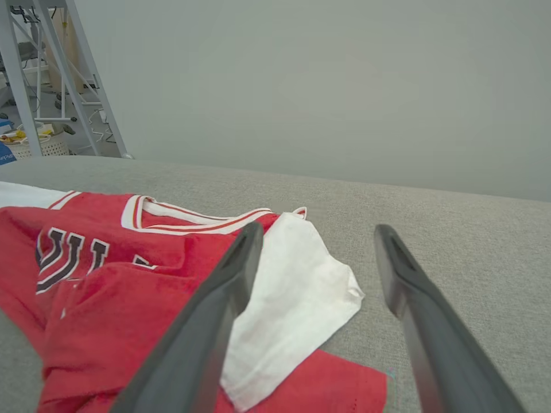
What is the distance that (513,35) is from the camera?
0.391 m

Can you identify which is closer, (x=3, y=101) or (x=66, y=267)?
(x=66, y=267)

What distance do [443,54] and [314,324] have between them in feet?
1.615

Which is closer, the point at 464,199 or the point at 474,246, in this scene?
the point at 474,246

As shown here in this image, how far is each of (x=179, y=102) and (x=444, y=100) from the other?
57.6 centimetres

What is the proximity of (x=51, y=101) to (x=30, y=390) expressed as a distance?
299.6cm

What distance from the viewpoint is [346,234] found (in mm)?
288

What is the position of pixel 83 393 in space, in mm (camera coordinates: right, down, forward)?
(-100, 97, 154)

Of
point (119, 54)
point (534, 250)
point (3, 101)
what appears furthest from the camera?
point (3, 101)

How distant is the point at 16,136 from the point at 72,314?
160.0 cm

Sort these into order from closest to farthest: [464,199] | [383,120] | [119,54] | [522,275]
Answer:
[522,275] < [464,199] < [383,120] < [119,54]

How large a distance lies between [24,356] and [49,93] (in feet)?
9.867

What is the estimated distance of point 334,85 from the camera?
0.538m

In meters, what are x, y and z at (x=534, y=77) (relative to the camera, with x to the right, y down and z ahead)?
(0.426, -0.215, 0.407)

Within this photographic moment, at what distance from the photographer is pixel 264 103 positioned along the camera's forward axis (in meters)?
0.614

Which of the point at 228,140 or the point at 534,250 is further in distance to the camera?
the point at 228,140

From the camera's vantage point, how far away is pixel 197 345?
0.068 meters

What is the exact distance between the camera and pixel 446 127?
0.500 meters

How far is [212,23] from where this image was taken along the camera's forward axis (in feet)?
1.845

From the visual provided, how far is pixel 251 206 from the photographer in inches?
13.62

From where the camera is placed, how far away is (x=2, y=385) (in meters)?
0.194

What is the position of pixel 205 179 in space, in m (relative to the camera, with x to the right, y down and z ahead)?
(-0.100, -0.039, 0.423)

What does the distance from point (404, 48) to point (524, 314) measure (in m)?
0.447
